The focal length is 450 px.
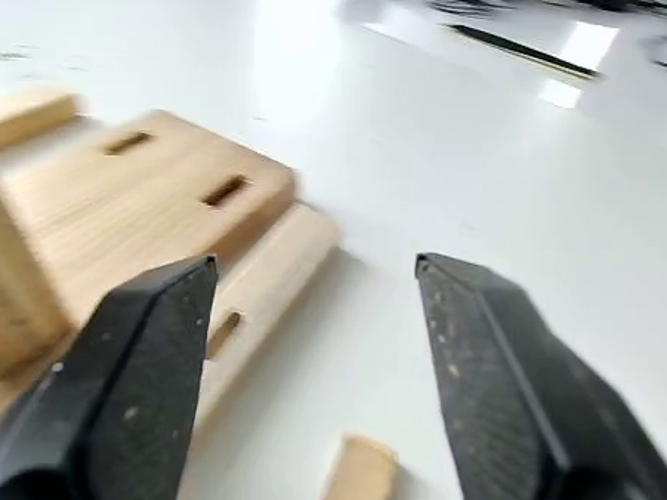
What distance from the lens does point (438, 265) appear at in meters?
0.091

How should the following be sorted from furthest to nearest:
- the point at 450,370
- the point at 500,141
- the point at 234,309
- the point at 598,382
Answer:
the point at 500,141 → the point at 234,309 → the point at 450,370 → the point at 598,382

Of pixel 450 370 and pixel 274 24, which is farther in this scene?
pixel 274 24

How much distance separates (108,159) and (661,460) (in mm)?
313

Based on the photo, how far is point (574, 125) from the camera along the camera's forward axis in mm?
465

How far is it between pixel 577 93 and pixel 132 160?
0.494 meters

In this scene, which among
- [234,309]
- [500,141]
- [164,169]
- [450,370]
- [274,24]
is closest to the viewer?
[450,370]

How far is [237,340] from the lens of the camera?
0.209m

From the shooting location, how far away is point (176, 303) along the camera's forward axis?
8.1 centimetres

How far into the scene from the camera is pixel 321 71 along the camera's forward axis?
0.482 meters

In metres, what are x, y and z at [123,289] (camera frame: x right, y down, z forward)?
(-0.036, 0.007, 0.077)

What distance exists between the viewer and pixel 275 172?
11.87 inches

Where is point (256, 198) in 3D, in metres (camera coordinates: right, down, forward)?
(-0.048, -0.032, 0.280)

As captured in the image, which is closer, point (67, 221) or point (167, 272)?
point (167, 272)

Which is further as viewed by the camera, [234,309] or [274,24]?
[274,24]

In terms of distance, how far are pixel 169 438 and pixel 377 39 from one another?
59.1 centimetres

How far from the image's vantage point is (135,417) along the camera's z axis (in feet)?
0.207

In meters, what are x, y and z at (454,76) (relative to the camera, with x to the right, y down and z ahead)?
(0.141, -0.203, 0.520)

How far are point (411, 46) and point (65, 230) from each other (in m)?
0.482

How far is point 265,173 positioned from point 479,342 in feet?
0.810

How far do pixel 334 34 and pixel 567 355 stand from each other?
584 mm

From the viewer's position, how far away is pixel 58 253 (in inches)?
8.99

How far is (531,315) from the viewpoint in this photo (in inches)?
2.72
